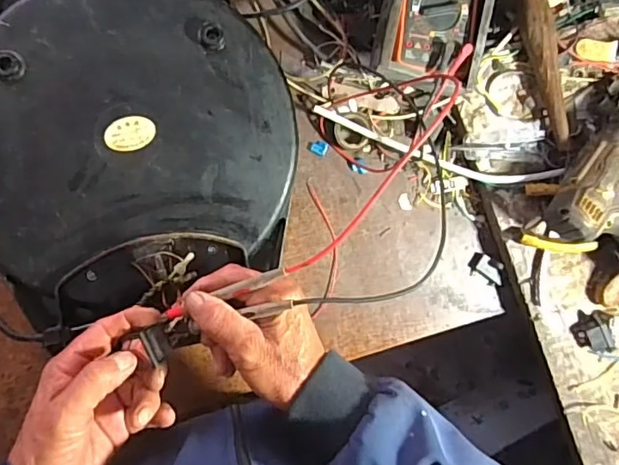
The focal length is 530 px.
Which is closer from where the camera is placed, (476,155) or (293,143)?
(293,143)

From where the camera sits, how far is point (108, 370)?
0.390m

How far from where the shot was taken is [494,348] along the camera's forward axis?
146.2 cm

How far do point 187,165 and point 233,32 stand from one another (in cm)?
13.3

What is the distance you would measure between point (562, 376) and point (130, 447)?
44.0cm

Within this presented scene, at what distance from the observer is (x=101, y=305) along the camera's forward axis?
0.484 m

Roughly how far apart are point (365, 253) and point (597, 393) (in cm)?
28.3

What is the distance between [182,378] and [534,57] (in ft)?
1.705

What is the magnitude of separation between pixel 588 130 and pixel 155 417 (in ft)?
1.747

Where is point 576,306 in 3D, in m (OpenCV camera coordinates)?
(0.286, 0.075, 0.603)

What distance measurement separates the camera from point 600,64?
1.994 feet

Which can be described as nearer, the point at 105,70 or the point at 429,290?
the point at 105,70

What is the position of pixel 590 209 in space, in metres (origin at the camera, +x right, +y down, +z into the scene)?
(0.267, -0.025, 0.522)

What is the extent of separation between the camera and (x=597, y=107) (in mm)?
607

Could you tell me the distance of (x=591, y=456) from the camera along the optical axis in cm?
60.9

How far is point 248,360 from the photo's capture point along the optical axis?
0.390 metres

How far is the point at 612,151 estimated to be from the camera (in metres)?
0.540

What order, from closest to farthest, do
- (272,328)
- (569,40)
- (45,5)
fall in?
1. (272,328)
2. (45,5)
3. (569,40)

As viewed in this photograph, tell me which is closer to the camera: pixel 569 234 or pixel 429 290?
pixel 569 234

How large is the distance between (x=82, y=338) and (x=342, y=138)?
1.087ft

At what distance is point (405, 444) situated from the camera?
0.380 meters

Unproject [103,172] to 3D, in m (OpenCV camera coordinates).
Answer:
(-0.186, -0.055, 0.467)

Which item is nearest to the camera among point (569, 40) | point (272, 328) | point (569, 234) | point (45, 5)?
point (272, 328)
